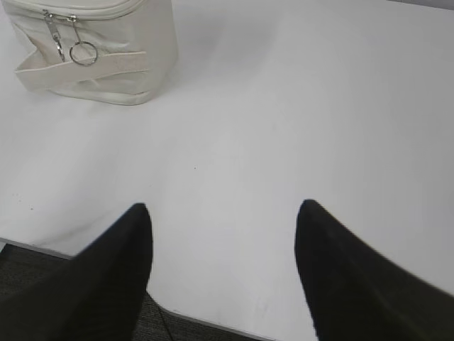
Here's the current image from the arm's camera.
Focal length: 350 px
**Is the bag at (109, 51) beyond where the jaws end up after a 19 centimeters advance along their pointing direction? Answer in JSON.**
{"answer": true}

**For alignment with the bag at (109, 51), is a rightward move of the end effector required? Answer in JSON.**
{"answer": false}

